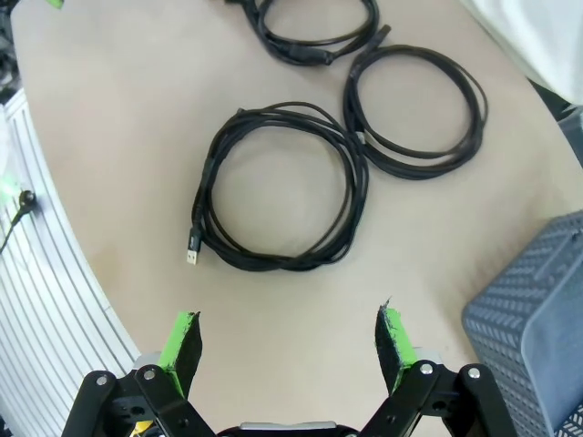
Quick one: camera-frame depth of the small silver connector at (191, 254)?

0.307 m.

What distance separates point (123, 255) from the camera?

0.326 m.

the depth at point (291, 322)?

0.318 m.

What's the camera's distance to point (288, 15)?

0.348 m.

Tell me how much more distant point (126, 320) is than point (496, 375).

0.047 m.

